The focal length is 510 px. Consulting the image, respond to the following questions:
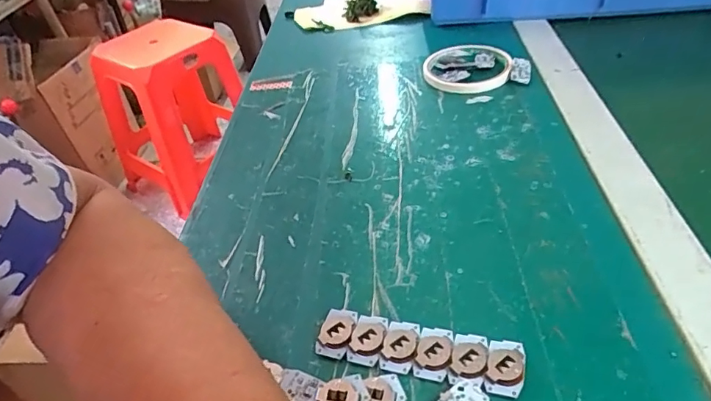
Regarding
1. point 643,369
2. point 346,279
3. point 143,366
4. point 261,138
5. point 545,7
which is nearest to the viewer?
point 143,366

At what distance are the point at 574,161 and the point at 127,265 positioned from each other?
1.034ft

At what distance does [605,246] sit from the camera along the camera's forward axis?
1.037ft

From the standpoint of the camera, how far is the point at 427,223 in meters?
0.348

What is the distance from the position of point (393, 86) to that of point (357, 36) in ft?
0.552

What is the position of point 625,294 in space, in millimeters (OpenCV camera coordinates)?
(151, 52, 282)

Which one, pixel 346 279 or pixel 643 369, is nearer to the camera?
pixel 643 369

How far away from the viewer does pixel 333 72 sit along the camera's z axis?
551mm

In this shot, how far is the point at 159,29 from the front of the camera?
5.163ft

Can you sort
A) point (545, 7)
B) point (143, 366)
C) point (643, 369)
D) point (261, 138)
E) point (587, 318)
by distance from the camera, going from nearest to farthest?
point (143, 366) < point (643, 369) < point (587, 318) < point (261, 138) < point (545, 7)

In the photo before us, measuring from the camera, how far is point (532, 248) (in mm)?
318

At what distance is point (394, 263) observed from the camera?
1.058 ft

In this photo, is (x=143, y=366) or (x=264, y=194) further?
(x=264, y=194)

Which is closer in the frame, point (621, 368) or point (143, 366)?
point (143, 366)

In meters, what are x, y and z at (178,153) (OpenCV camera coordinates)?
(-0.549, -0.147, 1.579)

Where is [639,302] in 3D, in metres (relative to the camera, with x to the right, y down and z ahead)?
(0.156, 0.055, 0.277)

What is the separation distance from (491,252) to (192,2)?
2531 millimetres

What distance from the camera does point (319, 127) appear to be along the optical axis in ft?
1.501

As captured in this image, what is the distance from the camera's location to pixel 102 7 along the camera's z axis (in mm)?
1862

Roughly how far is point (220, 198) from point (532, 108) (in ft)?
0.916

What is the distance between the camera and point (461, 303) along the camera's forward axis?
0.292m

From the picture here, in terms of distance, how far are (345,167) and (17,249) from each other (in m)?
0.227

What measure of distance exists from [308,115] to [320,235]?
0.555 ft
